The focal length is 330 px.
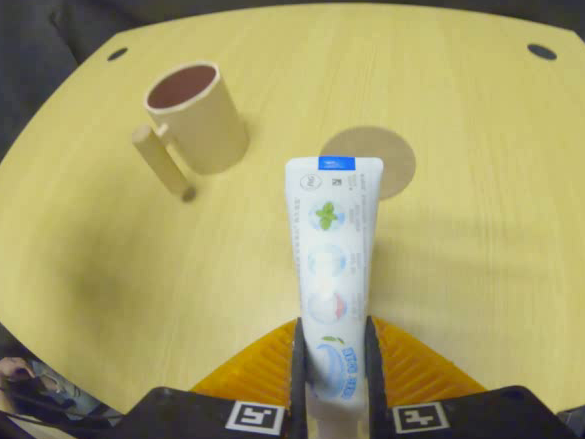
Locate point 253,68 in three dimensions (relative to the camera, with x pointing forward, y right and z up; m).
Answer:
(0.416, -0.064, 0.244)

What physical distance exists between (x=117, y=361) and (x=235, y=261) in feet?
0.553

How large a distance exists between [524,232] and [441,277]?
9.3 cm

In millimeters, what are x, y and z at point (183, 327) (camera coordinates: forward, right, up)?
(249, -95, -105)

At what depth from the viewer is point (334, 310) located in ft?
0.390

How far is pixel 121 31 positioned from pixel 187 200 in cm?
73.9

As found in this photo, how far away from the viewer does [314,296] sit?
120 mm

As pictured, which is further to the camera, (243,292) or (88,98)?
(88,98)

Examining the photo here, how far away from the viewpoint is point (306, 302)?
12.3 centimetres

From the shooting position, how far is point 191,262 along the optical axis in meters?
0.278

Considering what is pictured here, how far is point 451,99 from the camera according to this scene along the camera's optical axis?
321 millimetres

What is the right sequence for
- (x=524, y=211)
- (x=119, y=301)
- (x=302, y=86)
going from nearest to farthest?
(x=524, y=211)
(x=119, y=301)
(x=302, y=86)

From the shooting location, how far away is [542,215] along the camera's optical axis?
0.230 m

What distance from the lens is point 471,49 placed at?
367mm

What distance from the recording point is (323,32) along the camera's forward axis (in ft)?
1.452

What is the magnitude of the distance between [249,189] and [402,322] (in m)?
0.192

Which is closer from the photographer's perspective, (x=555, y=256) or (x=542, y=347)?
(x=542, y=347)

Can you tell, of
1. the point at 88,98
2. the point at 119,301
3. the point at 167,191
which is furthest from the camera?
the point at 88,98

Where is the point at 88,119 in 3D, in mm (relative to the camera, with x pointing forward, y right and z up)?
(441, -358, 174)

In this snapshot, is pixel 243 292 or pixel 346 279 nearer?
pixel 346 279

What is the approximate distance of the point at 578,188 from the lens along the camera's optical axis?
0.230 meters

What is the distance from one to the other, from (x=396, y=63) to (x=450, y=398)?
1.434 ft

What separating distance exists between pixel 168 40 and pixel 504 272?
71.7 cm
